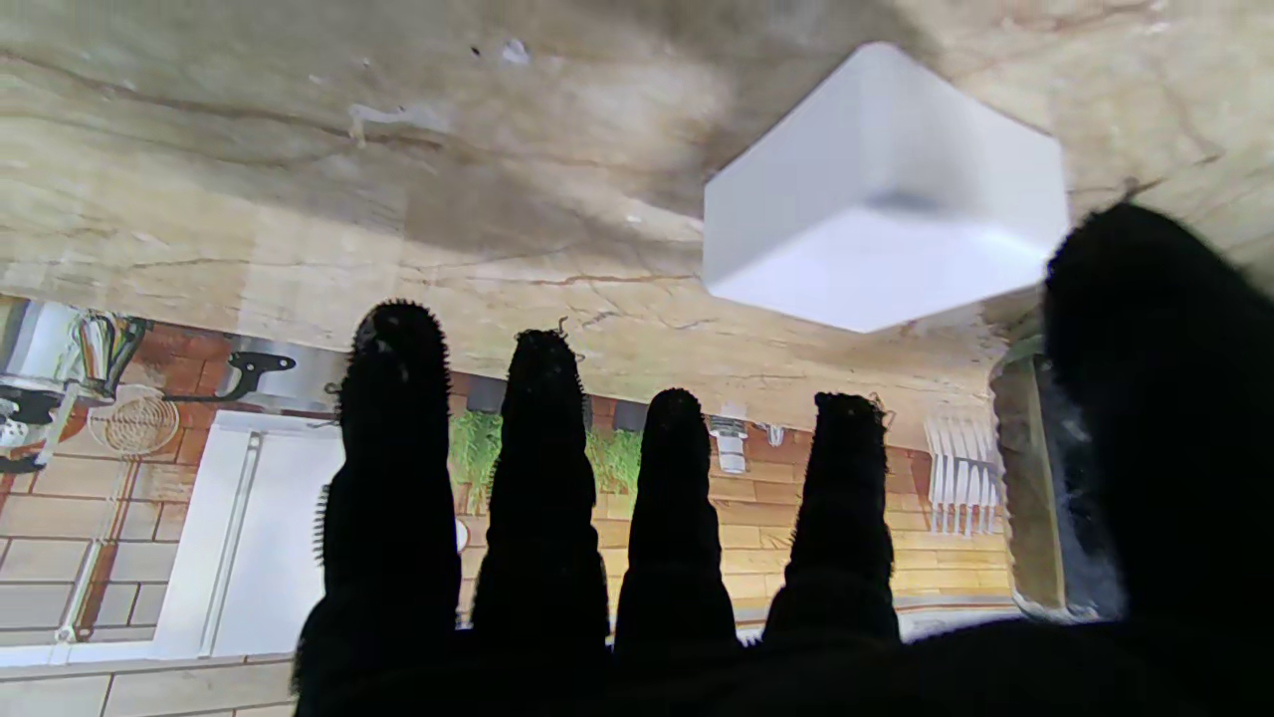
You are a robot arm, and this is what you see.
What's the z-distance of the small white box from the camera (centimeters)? About 9.6 centimetres.
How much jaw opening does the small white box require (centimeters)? It's about 6.7 centimetres across.
